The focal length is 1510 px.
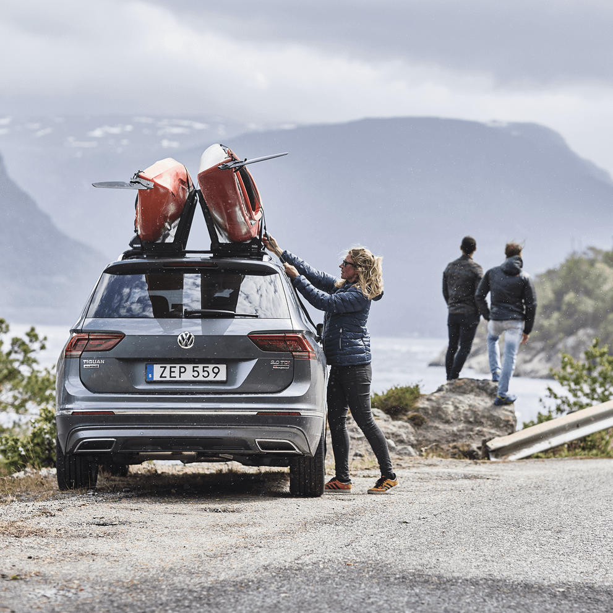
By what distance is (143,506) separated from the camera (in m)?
10.5

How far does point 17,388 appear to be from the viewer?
3262 cm

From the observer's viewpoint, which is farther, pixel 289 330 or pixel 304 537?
pixel 289 330

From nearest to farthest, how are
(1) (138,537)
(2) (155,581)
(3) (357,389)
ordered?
(2) (155,581), (1) (138,537), (3) (357,389)

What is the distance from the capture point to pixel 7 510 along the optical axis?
33.2 feet

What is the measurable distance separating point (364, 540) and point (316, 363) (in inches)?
104

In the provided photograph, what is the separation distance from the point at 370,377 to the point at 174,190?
229cm

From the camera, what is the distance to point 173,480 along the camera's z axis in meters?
14.1

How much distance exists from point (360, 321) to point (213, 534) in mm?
4522

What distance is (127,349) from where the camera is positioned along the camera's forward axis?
33.7ft

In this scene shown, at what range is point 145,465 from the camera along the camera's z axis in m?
17.4

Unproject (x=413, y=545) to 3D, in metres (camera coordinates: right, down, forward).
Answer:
(0.58, 1.29, 8.13)

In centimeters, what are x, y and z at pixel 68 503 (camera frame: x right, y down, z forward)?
(-163, 135, 1035)

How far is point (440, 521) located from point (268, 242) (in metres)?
4.43

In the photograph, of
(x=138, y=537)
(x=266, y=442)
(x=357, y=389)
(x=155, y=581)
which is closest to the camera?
(x=155, y=581)

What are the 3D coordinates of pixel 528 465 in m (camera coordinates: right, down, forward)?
(2.73, 1.95, 18.55)

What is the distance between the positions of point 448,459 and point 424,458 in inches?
12.3

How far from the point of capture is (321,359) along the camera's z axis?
1133cm

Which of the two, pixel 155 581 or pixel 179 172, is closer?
pixel 155 581

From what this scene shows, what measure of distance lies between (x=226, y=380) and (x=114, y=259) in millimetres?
1382

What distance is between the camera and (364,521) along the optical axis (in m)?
9.77

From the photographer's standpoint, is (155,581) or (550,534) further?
(550,534)

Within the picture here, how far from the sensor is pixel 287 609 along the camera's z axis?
5594 millimetres
